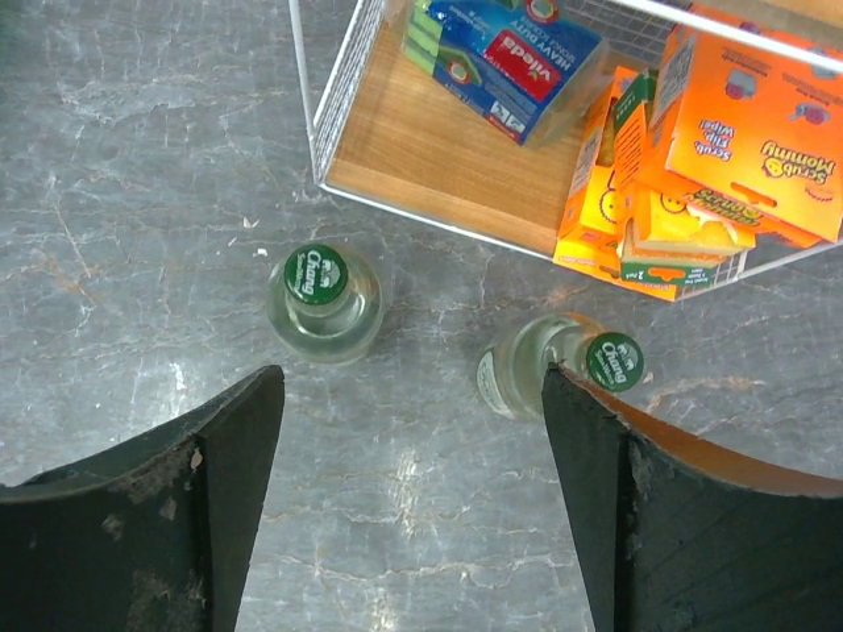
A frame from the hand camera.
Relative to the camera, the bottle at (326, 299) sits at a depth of 218 millimeters.
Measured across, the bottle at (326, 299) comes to 61 millimeters.
